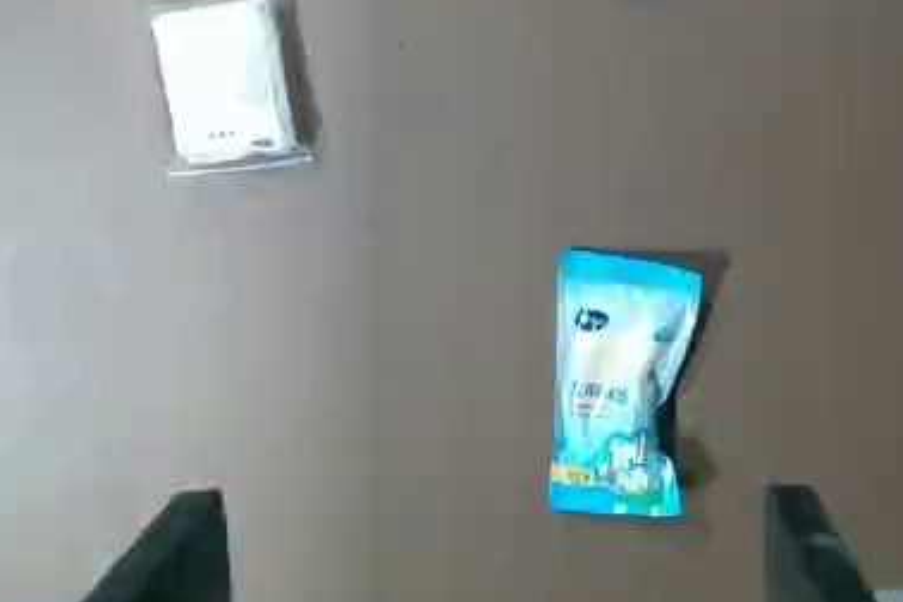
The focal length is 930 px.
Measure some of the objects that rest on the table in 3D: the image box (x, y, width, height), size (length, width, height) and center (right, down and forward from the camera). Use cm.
white blue plastic packet: [547, 248, 155, 270]; [17.2, 8.9, 2.4]; [11.2, 5.6, 61.0] cm

